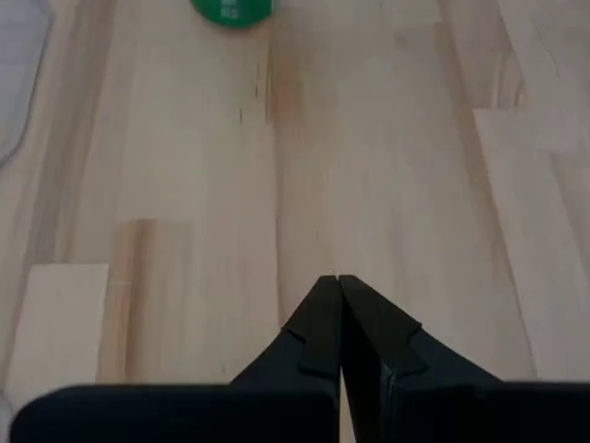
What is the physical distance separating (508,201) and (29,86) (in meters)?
0.317

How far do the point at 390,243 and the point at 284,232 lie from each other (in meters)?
0.063

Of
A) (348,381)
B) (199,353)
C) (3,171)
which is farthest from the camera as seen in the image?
(3,171)

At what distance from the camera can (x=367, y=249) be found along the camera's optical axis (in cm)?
24.2

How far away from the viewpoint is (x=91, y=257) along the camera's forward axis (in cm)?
22.7

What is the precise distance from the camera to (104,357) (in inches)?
8.20

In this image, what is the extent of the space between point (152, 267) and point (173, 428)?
205 millimetres

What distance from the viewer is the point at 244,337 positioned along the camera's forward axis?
21.8 centimetres

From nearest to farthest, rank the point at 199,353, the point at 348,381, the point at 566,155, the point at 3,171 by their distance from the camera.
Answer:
the point at 348,381 → the point at 199,353 → the point at 3,171 → the point at 566,155

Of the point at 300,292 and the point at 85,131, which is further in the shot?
the point at 85,131

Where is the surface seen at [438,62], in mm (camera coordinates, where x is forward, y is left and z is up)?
(301, -105, 116)

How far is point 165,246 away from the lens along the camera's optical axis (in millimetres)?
233

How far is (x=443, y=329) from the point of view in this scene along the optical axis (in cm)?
22.7

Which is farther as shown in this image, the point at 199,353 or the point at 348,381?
the point at 199,353

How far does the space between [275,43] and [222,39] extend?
0.125ft

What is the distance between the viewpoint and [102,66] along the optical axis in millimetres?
276

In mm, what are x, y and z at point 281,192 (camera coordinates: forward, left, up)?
(251, 9, 18)

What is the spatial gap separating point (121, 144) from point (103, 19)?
10.6 centimetres

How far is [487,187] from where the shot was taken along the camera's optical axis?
26.4cm

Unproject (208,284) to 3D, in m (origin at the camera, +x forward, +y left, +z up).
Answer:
(0.226, 0.048, -0.035)

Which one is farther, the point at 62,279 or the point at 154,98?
the point at 154,98

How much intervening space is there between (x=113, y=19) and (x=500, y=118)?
0.283m

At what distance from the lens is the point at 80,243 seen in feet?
0.752
